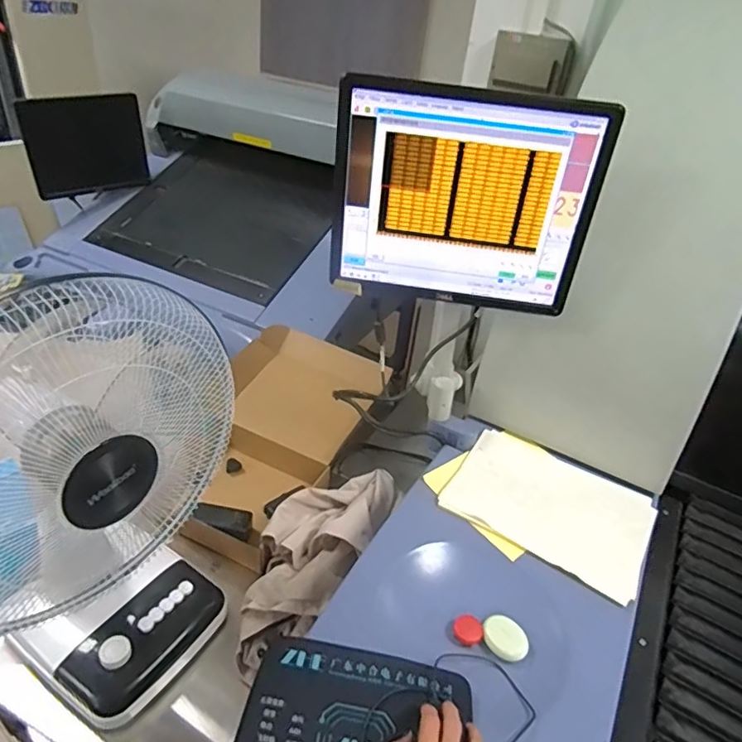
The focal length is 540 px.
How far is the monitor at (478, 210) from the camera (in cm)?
78.3
